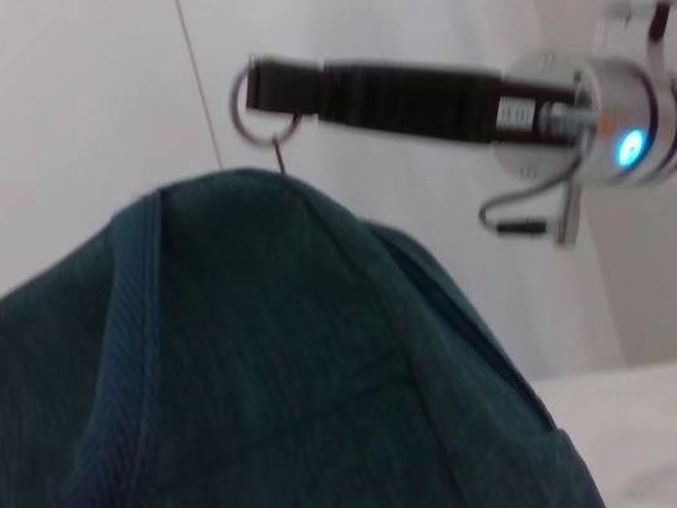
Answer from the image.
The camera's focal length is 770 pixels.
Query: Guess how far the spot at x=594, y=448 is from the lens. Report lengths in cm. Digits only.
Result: 59.4
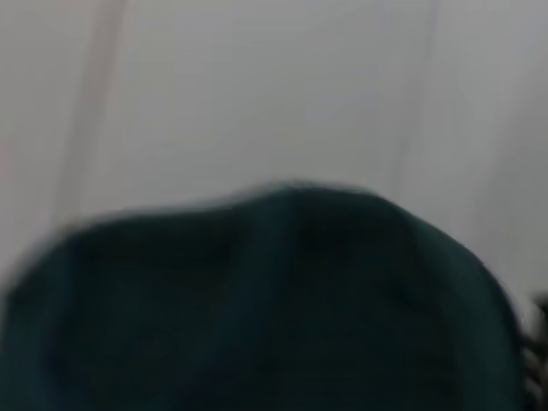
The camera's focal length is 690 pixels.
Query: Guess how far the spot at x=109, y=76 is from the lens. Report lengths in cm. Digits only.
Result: 50.6
